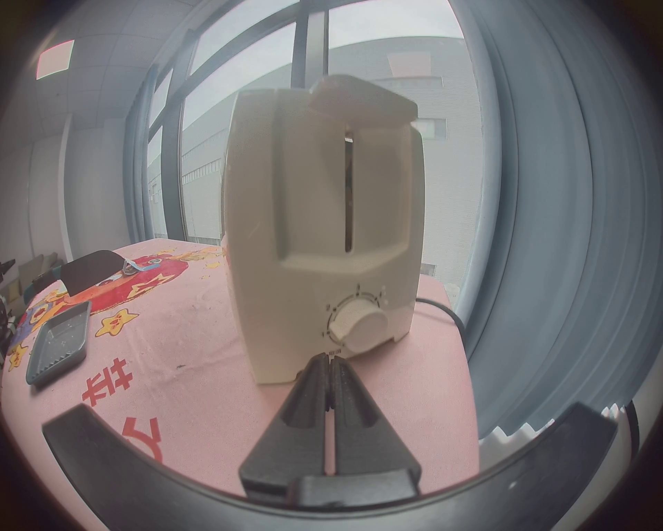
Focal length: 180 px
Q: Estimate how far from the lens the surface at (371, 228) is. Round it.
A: Approximately 10 centimetres.
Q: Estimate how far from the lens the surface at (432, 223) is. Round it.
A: Approximately 53 centimetres.
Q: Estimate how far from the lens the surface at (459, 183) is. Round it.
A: Approximately 46 centimetres.
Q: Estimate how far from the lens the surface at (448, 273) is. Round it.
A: Approximately 55 centimetres.
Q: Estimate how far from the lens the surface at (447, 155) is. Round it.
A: Approximately 45 centimetres.
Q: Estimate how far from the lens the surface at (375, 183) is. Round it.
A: Approximately 9 centimetres.
